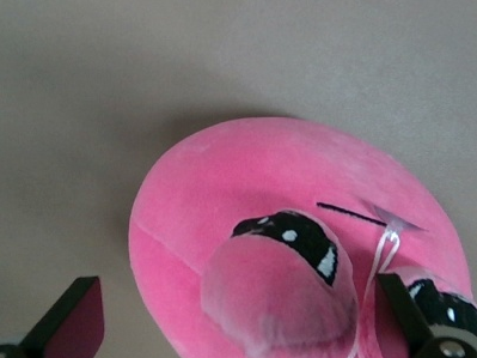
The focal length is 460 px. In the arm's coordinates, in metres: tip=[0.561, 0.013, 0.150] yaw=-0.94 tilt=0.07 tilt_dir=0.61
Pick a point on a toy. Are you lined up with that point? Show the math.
Toy: pixel (279, 220)
Where the gripper would land: (238, 283)
Error right in the picture ≈ 0.014 m
Error up in the picture ≈ 0.021 m
Picture right, in the arm's axes = (cos(yaw), sin(yaw)) = (cos(-0.94), sin(-0.94)) = (0.590, -0.808)
Picture up, in the arm's axes = (-sin(yaw), cos(yaw)) = (0.808, 0.590)
Move = error right × picture right + error up × picture up = 0.014 × (0.590, -0.808) + 0.021 × (0.808, 0.590) = (0.025, 0.001) m
Target = tip + move = (0.561, 0.013) + (0.025, 0.001) = (0.586, 0.014) m
Length of the move = √(0.025² + 0.001²) = 0.025 m
Lined up (within 0.02 m)? 0.025 ≥ 0.02, so no
